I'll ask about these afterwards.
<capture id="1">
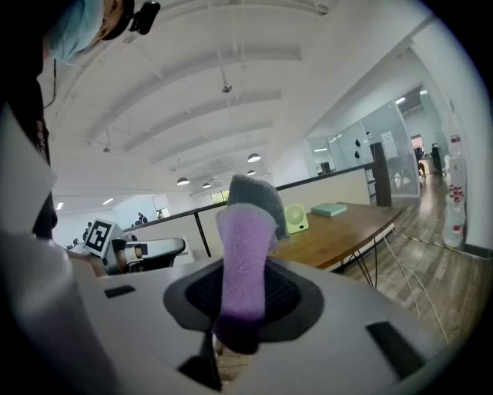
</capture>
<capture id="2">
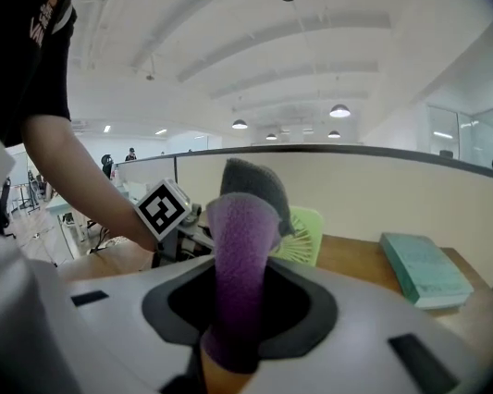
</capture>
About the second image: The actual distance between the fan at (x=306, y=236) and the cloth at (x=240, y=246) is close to 15 cm.
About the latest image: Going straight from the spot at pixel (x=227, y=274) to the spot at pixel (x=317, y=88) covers 507 cm.
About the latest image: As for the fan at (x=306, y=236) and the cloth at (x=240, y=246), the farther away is the fan.
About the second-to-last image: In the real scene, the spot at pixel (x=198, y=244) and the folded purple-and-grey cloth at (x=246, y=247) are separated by 102 cm, point to point.
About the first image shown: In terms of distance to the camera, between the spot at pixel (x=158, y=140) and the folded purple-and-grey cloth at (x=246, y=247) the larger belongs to the spot at pixel (x=158, y=140).
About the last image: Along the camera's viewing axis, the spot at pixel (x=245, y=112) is 504 cm out.
